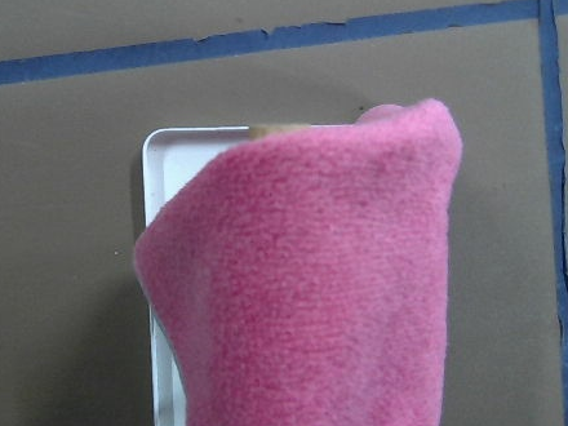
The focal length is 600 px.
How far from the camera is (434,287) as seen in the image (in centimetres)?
16.6

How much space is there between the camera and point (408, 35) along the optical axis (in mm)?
284

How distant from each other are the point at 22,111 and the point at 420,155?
18.1 cm

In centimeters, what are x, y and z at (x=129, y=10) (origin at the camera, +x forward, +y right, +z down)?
(25.9, -6.7, -8.8)

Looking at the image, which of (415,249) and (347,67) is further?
(347,67)

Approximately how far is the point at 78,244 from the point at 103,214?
0.018m

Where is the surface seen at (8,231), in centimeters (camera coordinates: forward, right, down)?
(25.9, -12.2, 0.8)

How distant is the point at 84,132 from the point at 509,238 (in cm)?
20.9

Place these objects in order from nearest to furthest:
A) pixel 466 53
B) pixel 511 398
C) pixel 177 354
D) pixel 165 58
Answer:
pixel 177 354 → pixel 165 58 → pixel 466 53 → pixel 511 398

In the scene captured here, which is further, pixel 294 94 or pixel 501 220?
pixel 501 220

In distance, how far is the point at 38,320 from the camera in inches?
10.46

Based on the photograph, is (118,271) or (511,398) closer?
(118,271)

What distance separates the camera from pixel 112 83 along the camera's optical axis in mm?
260

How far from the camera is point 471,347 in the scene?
30.8cm

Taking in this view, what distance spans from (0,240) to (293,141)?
0.565 feet

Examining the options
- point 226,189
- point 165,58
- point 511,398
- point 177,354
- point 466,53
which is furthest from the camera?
point 511,398

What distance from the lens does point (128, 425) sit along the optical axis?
27.9 cm

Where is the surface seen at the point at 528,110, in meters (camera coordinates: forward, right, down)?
(0.299, 0.118, -0.050)

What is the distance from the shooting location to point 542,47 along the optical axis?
0.974ft

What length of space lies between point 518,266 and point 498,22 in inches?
4.67

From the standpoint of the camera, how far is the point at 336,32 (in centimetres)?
27.7

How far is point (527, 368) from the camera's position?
0.315 meters

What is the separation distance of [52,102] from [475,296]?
0.725 ft
